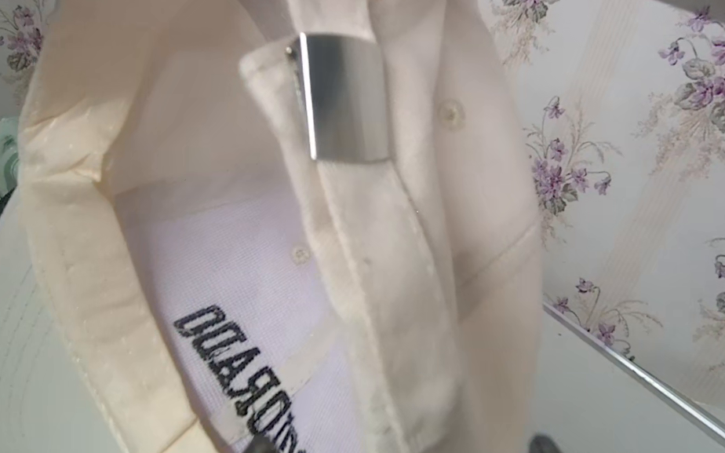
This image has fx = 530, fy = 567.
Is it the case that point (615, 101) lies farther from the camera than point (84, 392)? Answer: Yes
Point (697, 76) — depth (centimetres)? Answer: 47.9cm
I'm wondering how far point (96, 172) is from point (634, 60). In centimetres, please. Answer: 51.0cm
